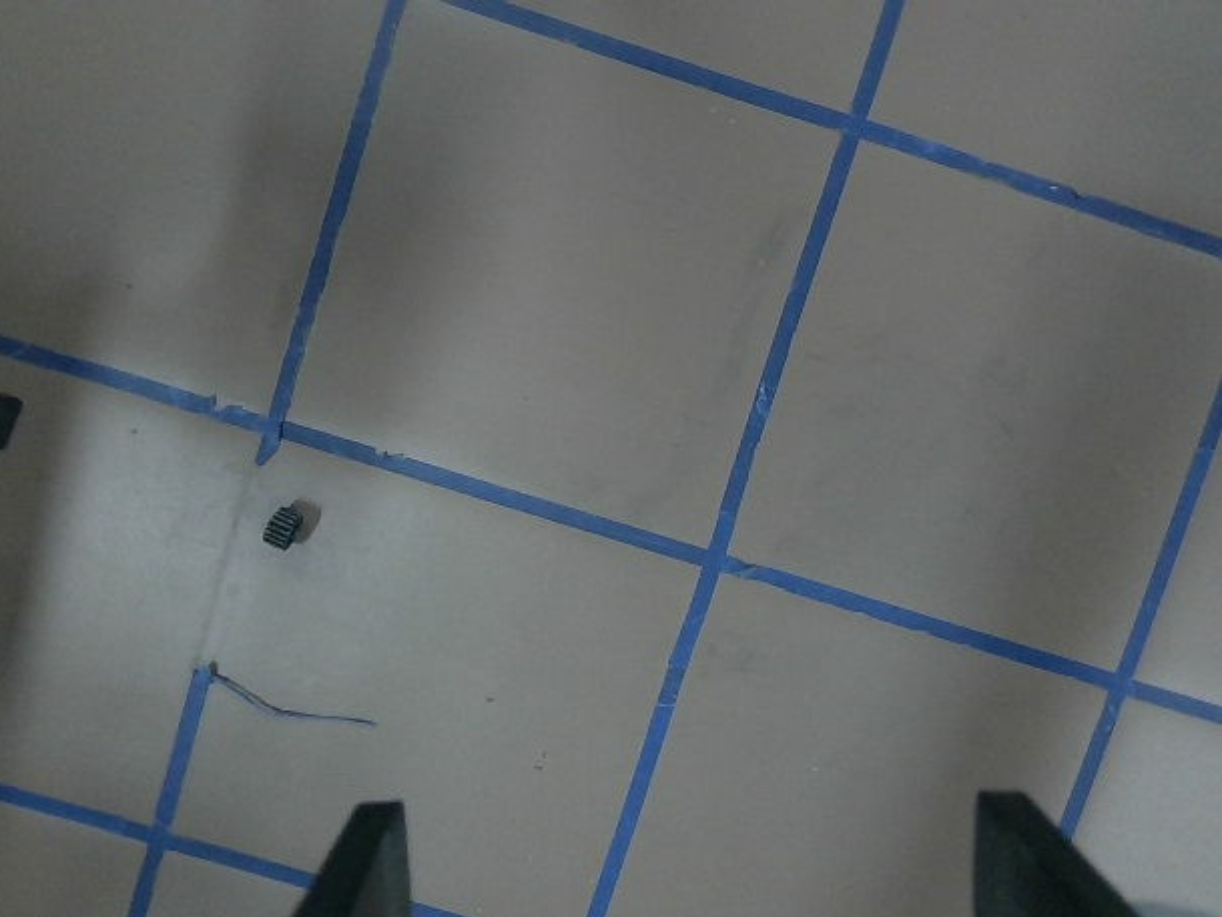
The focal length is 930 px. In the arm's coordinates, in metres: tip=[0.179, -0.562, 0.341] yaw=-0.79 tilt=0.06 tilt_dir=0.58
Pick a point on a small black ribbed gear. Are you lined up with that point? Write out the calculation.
Small black ribbed gear: at (279, 532)
Going straight down, the gripper lands at: (633, 567)
Offset right in the image ≈ -0.187 m
Offset up in the image ≈ 0.022 m
Image right, in the arm's axes = (cos(yaw), sin(yaw)) = (cos(-0.79), sin(-0.79)) = (0.704, -0.710)
Image up, in the arm's axes = (-sin(yaw), cos(yaw)) = (0.710, 0.704)
Move = offset right × image right + offset up × image up = -0.187 × (0.704, -0.710) + 0.022 × (0.710, 0.704) = (-0.116, 0.148) m
New position = tip + move = (0.179, -0.562) + (-0.116, 0.148) = (0.063, -0.414) m
Length of the move = √((-0.116)² + 0.148²) = 0.188 m
Lined up (within 0.02 m)? 0.188 ≥ 0.02, so no
